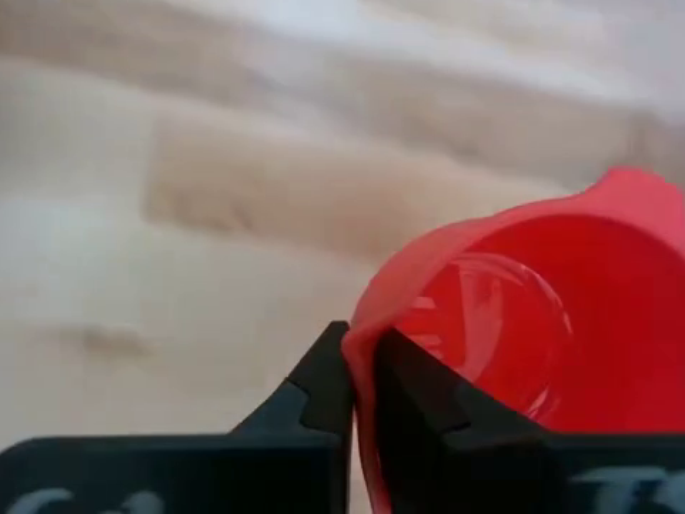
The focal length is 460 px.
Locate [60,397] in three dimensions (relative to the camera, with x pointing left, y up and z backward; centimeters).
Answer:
(10.6, -5.3, -16.5)

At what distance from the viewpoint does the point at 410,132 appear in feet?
0.571

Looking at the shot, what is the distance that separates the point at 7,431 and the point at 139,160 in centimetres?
11.3

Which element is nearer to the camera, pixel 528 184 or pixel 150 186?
pixel 150 186

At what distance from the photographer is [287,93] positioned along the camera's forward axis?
16.3 cm

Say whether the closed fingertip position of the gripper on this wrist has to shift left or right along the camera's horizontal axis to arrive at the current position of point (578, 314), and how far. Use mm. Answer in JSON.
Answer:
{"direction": "right", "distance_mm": 61}

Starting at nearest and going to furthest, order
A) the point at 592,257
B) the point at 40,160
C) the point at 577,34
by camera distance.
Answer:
1. the point at 592,257
2. the point at 40,160
3. the point at 577,34

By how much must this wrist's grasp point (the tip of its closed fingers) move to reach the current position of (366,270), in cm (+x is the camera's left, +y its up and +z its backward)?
(-0.5, 1.5, -7.1)

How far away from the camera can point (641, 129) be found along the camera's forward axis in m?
0.193

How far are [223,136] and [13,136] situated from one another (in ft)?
0.226

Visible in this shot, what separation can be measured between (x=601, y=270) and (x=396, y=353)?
0.217 feet

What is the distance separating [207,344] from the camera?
173 mm

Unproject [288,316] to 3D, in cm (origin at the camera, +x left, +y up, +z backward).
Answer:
(2.1, -2.3, -17.8)

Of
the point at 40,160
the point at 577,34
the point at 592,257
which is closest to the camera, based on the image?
the point at 592,257

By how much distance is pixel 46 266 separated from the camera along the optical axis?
156 millimetres

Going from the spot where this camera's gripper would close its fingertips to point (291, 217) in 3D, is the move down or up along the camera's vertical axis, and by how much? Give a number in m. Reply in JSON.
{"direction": "up", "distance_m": 0.035}

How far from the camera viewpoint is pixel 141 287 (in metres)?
0.164

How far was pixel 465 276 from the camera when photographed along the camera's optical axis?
13.1 centimetres

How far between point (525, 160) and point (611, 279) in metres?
0.079

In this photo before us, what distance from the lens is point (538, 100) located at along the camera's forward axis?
0.182 meters

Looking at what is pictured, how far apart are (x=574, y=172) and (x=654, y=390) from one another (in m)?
0.100

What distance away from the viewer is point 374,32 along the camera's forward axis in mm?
165

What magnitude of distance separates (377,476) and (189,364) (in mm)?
109

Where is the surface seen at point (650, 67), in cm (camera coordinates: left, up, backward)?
(-12.1, 7.5, -18.9)

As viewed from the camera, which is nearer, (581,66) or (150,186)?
(150,186)

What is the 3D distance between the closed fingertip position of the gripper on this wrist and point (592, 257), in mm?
62
